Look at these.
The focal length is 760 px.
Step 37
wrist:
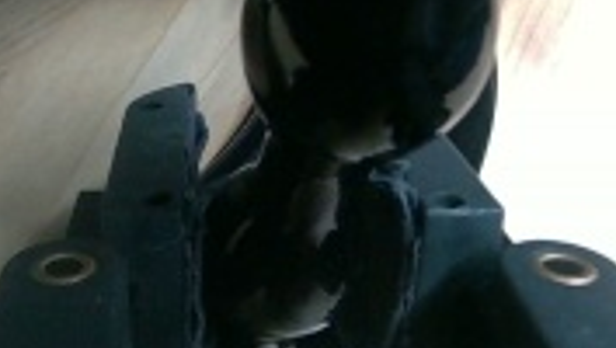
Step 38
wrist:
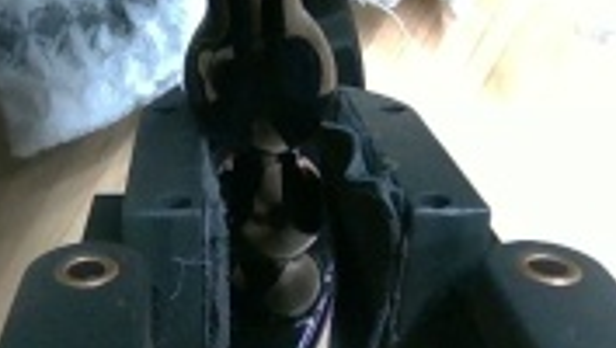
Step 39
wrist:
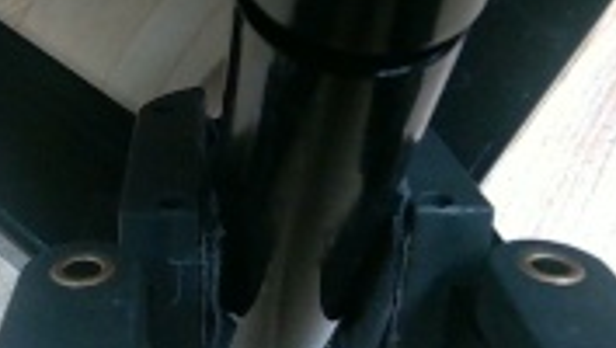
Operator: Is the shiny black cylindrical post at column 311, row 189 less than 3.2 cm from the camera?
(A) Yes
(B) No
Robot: B
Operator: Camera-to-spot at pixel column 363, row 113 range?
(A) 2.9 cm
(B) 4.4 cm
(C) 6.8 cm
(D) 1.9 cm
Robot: C
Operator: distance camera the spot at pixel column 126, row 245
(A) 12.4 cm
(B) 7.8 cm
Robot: B
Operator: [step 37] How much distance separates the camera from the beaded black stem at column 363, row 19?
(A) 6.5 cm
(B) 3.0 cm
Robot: A
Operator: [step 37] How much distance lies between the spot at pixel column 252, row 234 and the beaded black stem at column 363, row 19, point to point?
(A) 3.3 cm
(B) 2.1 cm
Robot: A
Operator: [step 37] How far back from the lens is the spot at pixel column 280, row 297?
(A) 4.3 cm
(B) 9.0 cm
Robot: B
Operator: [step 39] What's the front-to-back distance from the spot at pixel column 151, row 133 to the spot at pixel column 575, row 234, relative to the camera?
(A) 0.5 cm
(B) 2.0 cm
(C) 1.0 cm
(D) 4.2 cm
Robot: D
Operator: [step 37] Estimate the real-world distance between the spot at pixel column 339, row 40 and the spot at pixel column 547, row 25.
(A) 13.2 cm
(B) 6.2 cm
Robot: A
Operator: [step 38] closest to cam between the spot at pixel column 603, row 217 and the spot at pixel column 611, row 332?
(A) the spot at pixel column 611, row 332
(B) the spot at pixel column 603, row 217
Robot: A
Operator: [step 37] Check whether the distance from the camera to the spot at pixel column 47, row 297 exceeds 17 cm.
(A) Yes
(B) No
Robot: B
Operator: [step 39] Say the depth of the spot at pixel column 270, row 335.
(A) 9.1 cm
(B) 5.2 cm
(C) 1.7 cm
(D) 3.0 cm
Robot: A
